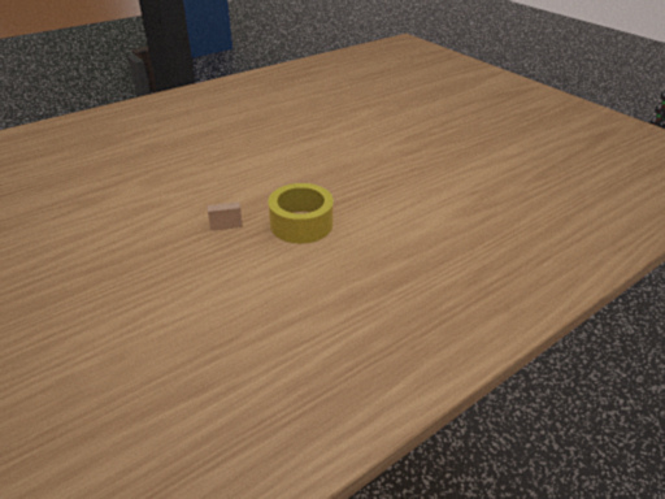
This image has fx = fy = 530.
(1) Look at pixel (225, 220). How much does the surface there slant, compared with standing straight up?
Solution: 0°
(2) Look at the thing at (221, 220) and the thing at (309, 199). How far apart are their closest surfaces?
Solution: 4.4 centimetres
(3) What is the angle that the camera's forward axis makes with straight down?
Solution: 51°
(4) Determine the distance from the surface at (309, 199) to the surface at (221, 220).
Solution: 14.9 centimetres
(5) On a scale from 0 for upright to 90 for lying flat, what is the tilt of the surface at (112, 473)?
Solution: 90°
